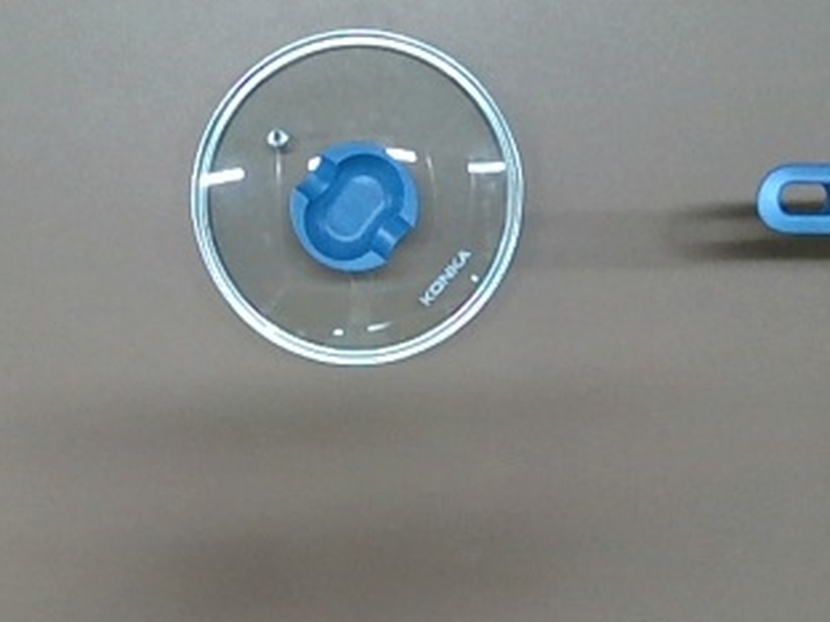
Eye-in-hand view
The blue knob at <357, 206> less wide than 120 mm? Write 1 for yes and 0 for no. 1
What depth would a depth sensor at the camera report for the blue knob at <357, 206>? Measure in millimeters. No need to be exact. Digits only. 496
